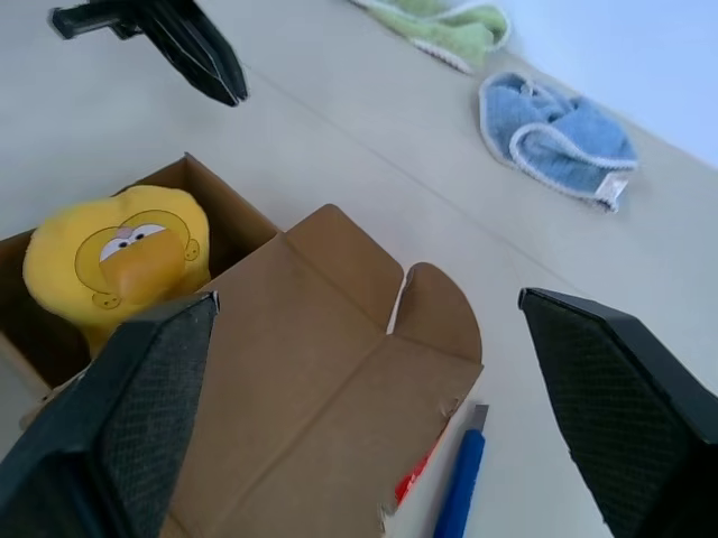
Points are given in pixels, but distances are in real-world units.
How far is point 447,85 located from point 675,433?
1.849 ft

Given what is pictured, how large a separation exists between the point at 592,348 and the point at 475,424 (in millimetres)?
238

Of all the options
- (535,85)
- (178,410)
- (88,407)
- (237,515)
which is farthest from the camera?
(535,85)

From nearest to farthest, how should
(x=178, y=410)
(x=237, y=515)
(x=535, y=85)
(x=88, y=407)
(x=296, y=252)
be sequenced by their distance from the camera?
1. (x=88, y=407)
2. (x=178, y=410)
3. (x=237, y=515)
4. (x=296, y=252)
5. (x=535, y=85)

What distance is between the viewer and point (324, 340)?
24.9 cm

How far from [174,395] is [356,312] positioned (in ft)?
0.623

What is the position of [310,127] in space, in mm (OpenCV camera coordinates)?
(-41, -140, 439)

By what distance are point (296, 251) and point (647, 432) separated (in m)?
0.220

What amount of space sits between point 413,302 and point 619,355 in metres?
0.191

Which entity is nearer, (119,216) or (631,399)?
(631,399)

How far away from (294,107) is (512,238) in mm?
254

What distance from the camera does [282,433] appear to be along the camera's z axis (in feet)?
0.706

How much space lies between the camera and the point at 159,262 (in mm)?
237

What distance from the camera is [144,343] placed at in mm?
69

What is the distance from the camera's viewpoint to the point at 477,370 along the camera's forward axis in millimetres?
242

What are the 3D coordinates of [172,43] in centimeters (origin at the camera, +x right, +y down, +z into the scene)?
(-10.2, -12.8, 25.0)

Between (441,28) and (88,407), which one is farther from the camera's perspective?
(441,28)

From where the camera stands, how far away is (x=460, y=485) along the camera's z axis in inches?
10.16

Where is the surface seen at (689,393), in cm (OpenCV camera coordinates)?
(4.7, 1.7, 6.0)

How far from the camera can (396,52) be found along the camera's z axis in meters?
0.572

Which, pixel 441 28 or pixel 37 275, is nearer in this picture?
pixel 37 275

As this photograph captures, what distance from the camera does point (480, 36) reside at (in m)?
0.613

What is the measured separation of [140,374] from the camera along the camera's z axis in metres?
0.064
